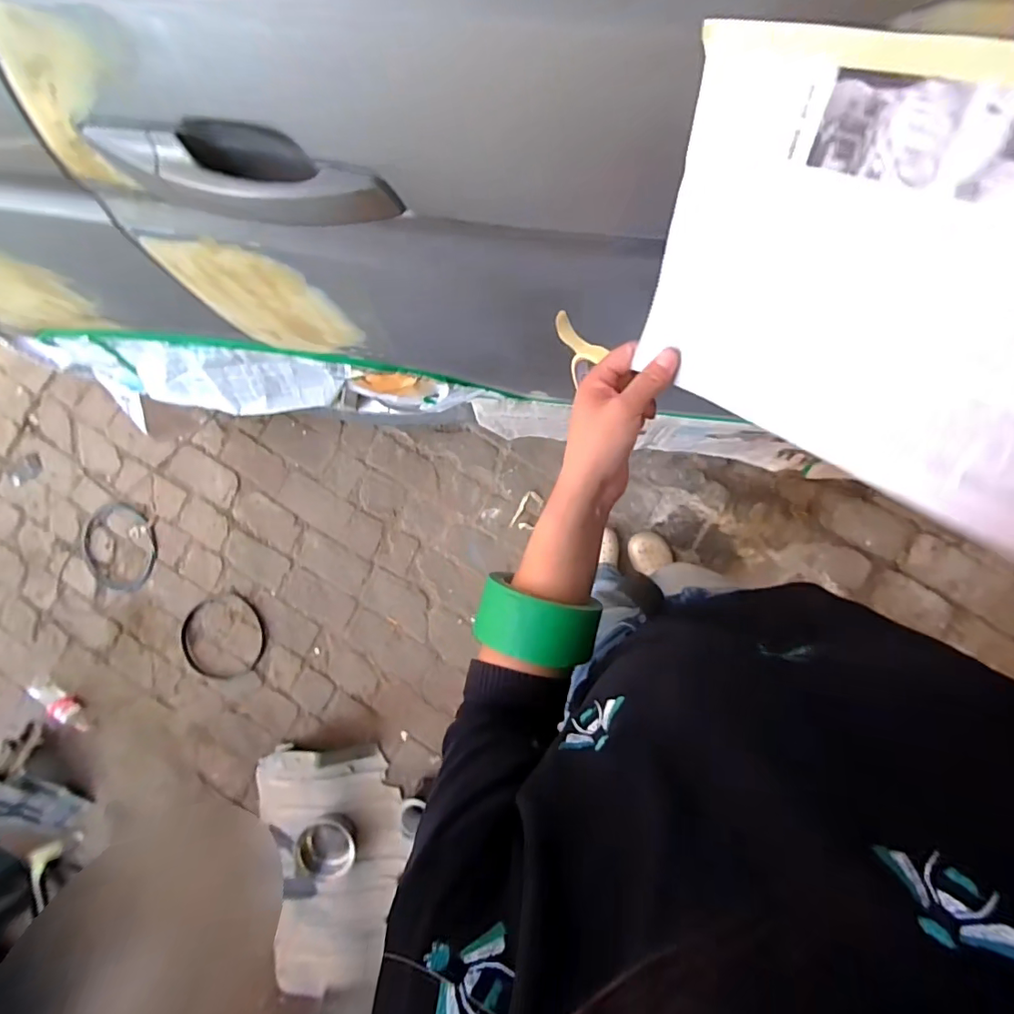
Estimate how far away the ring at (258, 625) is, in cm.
166.5
